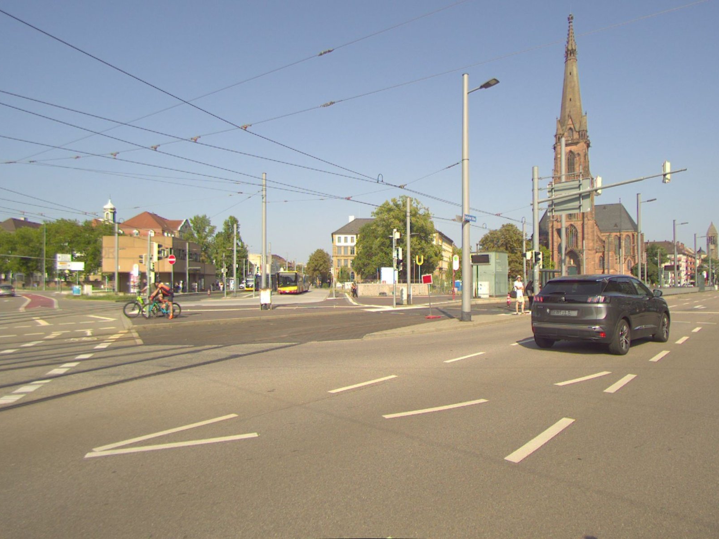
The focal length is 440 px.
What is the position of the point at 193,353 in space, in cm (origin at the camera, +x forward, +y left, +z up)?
(1016, 378, -183)

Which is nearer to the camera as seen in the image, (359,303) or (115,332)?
(115,332)

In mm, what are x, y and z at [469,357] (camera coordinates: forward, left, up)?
(8927, -2251, -1718)

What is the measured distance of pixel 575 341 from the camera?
8197 millimetres

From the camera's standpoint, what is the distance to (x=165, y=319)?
18.6 m

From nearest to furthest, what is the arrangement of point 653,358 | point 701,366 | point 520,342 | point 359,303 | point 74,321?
point 701,366
point 653,358
point 520,342
point 74,321
point 359,303

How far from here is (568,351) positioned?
9297mm

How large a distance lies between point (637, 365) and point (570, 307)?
1.47 metres

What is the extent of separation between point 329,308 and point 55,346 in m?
14.2

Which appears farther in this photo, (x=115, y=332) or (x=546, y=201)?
(x=546, y=201)

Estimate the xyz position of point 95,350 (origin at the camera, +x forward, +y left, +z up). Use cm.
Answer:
(1089, 638, -188)

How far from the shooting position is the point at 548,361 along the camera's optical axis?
8.19m

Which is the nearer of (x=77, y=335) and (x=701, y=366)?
(x=701, y=366)

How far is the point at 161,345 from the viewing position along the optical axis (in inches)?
453

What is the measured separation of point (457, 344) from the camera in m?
10.9

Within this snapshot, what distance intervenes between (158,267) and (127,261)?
13.2ft

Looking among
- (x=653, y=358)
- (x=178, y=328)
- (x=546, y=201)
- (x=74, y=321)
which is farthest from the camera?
(x=546, y=201)

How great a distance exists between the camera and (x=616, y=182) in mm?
19223

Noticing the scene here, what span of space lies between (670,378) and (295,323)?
12.9 metres

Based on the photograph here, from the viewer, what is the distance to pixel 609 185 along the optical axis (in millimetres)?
19338

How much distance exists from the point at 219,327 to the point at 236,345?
4913 mm

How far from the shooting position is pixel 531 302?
8.91m

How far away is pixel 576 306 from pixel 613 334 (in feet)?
3.39
